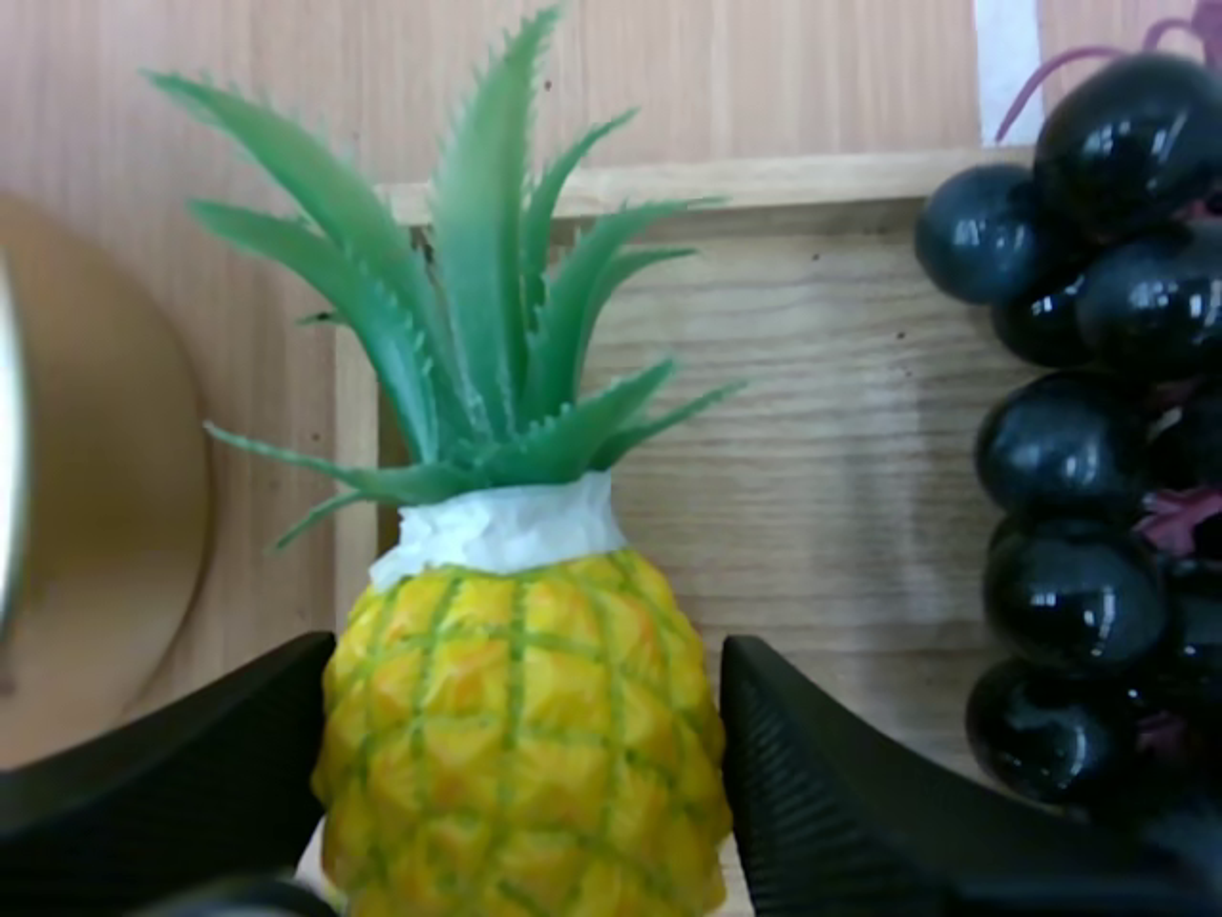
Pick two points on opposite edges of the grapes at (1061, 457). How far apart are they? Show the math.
Real size ≈ 1.9 cm
Edges: (1057, 507), (1068, 374)
Size in the image = √((1068 − 1057)² + (507 − 374)²) = 133 px
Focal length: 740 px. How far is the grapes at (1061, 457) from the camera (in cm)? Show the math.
Distance = focal length × real size ÷ size in the image = 740 × 1.9 ÷ 133 = 10.6 cm
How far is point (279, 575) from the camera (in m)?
0.160
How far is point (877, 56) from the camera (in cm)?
15.0
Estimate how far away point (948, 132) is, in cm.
14.7
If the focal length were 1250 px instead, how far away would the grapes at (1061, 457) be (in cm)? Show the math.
Distance = focal length × real size ÷ size in the image = 1250 × 1.9 ÷ 133 = 17.9 cm
